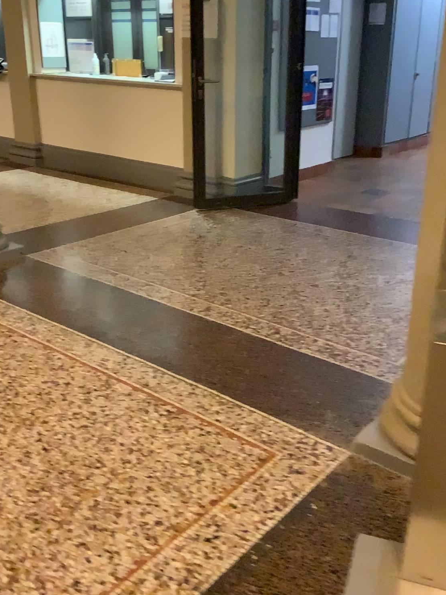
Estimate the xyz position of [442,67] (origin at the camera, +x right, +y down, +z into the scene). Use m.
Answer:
(0.63, -0.66, 1.79)

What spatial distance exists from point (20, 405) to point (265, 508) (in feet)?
3.56

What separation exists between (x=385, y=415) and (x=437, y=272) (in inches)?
33.2

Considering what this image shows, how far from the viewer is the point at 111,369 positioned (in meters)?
2.81

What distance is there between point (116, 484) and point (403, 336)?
5.10 ft

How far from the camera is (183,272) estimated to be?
3929 millimetres

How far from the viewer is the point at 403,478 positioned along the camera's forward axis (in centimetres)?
212

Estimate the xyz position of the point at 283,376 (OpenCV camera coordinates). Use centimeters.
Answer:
(26, 34, 277)

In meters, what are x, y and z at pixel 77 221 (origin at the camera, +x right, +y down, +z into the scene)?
(-1.12, -0.58, 4.94)

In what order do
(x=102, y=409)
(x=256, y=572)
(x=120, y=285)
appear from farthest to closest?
(x=120, y=285) → (x=102, y=409) → (x=256, y=572)

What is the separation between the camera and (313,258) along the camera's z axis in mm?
4208

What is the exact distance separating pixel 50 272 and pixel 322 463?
2312 millimetres

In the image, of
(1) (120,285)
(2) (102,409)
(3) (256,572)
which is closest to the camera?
(3) (256,572)

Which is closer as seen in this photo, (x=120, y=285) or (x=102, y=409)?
(x=102, y=409)

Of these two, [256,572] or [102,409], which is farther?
[102,409]

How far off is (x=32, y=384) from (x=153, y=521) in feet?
3.22

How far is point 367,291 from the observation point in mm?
3640

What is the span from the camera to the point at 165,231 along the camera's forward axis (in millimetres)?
4780

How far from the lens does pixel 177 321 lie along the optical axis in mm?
3282

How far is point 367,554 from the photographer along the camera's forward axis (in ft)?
5.88

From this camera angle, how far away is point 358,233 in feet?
15.6

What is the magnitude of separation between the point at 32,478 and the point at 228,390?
85 centimetres
